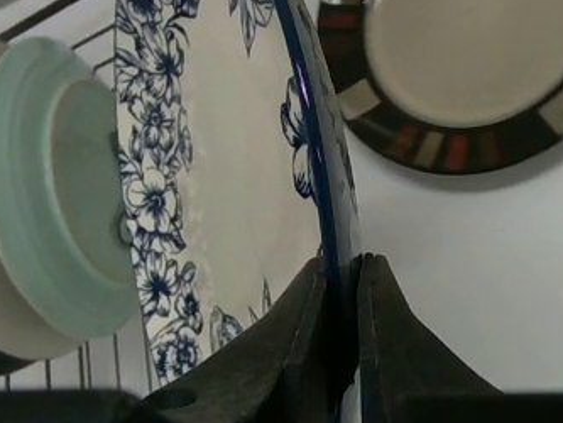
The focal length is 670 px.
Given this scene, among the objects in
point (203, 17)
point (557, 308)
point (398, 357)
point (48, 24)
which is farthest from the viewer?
point (48, 24)

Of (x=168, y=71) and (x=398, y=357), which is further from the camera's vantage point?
(x=168, y=71)

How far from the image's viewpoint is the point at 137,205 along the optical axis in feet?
0.941

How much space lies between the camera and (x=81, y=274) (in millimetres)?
401

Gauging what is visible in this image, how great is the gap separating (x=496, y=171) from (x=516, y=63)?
0.069 metres

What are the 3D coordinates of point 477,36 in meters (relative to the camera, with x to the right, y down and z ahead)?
(0.127, -0.113, 0.416)

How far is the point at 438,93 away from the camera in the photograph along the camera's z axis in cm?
42.3

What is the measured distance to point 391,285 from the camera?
4.68 inches

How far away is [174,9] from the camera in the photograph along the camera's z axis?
0.233 meters

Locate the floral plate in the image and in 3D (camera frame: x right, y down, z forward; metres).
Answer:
(202,148), at (-0.028, -0.023, 0.244)

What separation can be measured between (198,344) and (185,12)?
0.398 ft

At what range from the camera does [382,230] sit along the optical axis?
0.441 m

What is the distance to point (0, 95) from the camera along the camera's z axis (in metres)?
0.384

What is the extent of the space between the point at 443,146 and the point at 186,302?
0.686ft

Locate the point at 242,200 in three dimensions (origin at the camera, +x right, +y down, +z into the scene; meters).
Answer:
(-0.012, -0.004, 0.221)

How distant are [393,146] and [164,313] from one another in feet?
0.671

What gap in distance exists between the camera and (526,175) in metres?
0.390

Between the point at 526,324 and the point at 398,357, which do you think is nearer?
the point at 398,357
